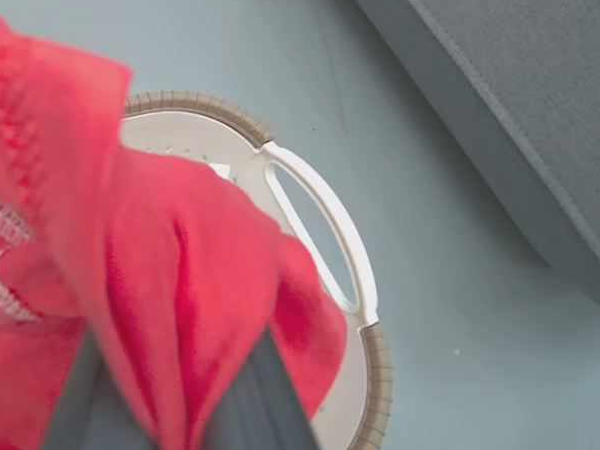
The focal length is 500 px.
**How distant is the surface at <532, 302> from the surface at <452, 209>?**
roughly 10.8 cm

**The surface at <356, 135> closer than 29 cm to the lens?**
no

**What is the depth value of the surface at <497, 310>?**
roughly 50.2 cm

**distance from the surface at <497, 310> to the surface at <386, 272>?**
roughly 10.8 cm

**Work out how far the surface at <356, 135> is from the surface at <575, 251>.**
roughly 20.4 cm

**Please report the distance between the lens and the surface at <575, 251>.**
roughly 41.5 cm

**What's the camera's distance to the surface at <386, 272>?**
roughly 47.5 cm

